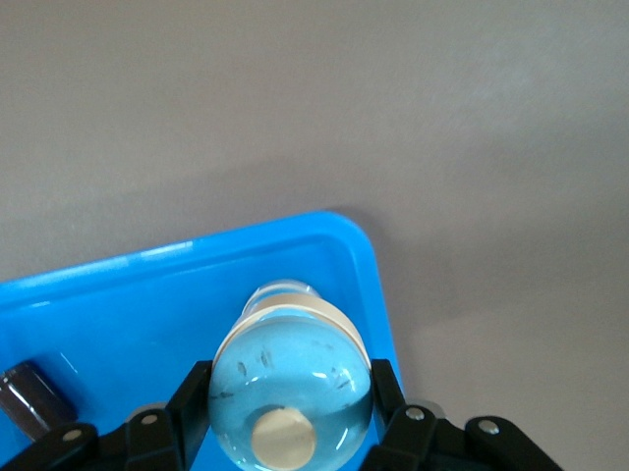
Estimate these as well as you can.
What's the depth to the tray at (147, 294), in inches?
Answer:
11.1 inches.
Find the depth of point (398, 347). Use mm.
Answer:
286 millimetres.
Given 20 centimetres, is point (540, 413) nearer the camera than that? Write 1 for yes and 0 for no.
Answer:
0
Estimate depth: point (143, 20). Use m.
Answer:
0.256 metres.
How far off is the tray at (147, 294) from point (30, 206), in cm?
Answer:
10.7 centimetres.
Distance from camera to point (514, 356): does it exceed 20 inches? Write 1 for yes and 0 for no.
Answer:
0
